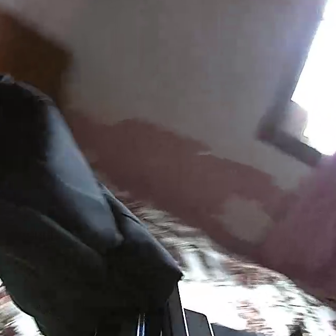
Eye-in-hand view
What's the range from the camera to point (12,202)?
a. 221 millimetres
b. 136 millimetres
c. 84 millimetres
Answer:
c. 84 millimetres
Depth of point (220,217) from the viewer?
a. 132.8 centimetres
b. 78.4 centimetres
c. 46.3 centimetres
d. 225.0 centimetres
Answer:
a. 132.8 centimetres
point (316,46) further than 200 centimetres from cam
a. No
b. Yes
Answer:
a. No
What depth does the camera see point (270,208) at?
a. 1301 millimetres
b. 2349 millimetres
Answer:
a. 1301 millimetres
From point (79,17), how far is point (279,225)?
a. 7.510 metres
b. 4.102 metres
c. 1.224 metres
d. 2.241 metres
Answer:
c. 1.224 metres
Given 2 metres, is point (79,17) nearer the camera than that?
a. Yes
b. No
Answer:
a. Yes
